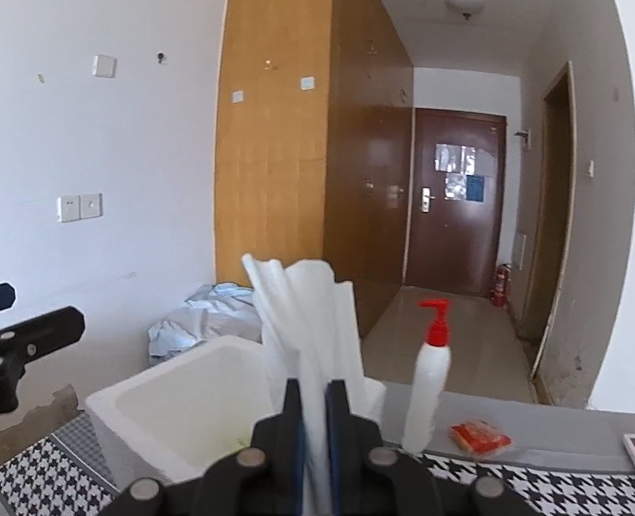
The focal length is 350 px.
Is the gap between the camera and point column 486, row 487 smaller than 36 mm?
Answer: no
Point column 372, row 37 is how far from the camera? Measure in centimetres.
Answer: Looks like 189.2 cm.
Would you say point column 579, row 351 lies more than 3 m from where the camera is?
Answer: no
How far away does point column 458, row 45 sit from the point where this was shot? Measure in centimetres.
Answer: Close to 263.6 cm.
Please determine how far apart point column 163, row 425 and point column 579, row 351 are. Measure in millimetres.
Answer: Somewhere around 1709 mm.
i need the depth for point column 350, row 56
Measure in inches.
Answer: I'd estimate 62.1 in.
